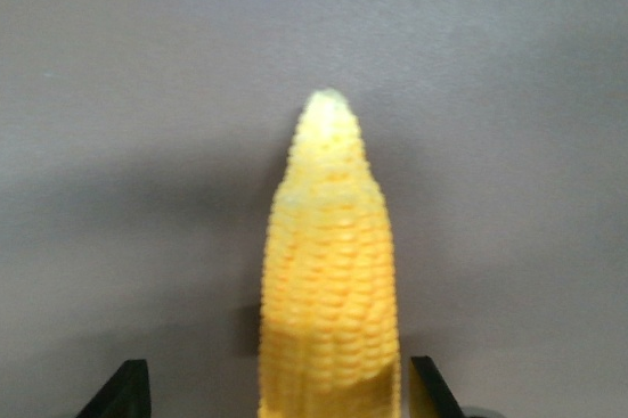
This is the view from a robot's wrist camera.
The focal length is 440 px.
The distance separating the corn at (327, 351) from the fingertips is 1.7 inches.
